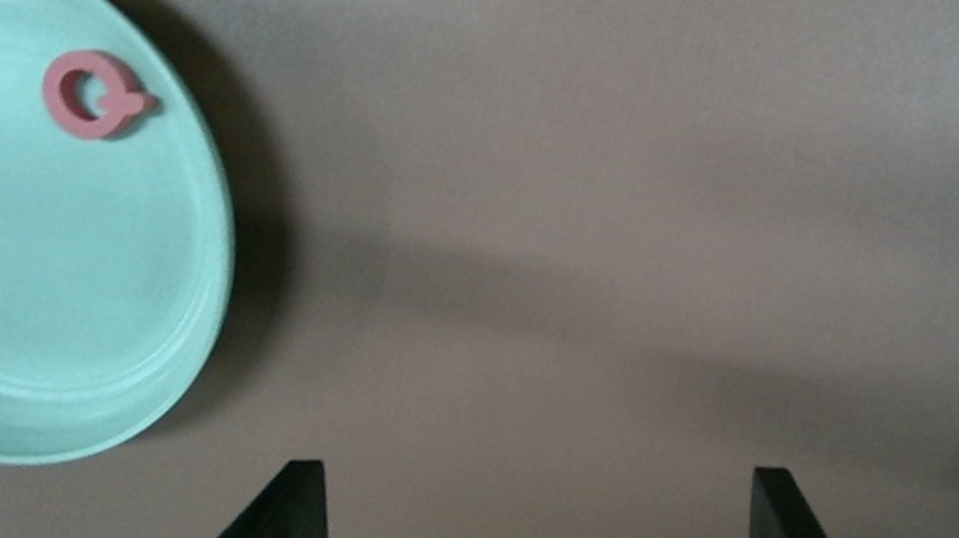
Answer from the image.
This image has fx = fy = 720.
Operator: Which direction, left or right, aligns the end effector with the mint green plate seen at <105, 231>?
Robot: left
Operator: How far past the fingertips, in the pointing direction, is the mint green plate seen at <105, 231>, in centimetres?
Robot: 12
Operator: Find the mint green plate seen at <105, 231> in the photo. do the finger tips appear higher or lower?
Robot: lower
